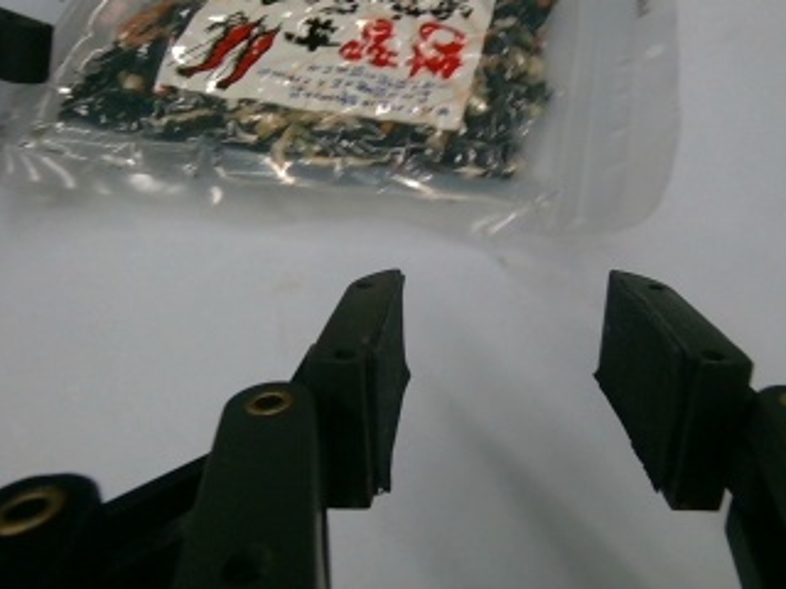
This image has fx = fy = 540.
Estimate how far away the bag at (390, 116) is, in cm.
20.4
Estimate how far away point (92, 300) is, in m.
0.187
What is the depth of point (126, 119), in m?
0.194
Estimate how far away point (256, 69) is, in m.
0.203
